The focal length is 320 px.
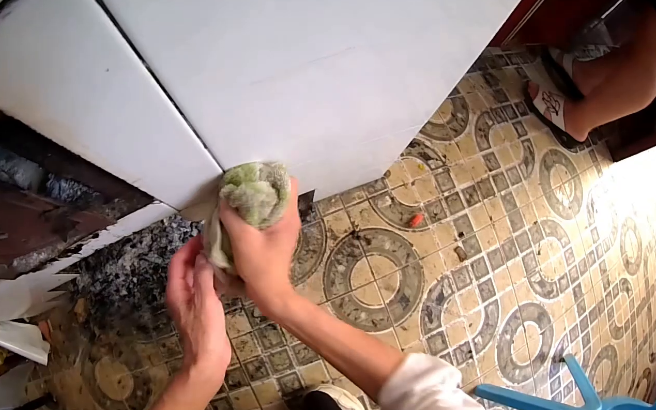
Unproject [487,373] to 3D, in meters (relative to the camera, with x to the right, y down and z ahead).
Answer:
(0.372, 0.356, 0.575)

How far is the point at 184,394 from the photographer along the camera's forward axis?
23.1 centimetres

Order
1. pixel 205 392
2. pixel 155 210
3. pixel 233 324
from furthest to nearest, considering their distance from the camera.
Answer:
pixel 233 324 → pixel 155 210 → pixel 205 392

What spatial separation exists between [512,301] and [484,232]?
17.5 cm

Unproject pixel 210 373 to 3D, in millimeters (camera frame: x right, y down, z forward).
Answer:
(-109, 158, 256)

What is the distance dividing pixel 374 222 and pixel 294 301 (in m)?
0.35

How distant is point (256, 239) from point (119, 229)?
0.16 metres

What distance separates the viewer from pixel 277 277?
0.29m

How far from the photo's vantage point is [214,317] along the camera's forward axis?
26.9 centimetres

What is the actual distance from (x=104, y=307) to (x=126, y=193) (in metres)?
0.44

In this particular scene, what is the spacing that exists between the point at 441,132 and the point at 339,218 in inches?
12.44

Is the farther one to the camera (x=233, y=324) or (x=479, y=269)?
(x=479, y=269)

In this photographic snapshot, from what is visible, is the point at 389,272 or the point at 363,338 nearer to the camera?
the point at 363,338

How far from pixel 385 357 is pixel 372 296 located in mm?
303

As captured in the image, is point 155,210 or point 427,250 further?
point 427,250

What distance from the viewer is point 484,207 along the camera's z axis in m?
0.66

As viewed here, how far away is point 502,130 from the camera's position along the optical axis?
705mm

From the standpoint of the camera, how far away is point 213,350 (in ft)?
0.86

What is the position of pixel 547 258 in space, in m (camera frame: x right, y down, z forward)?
(0.553, 0.107, 0.649)

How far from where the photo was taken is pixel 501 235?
25.43 inches

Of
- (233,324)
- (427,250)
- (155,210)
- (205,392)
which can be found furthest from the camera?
(427,250)

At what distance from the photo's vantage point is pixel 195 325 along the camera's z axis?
10.23 inches

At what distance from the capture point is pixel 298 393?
1.735 ft
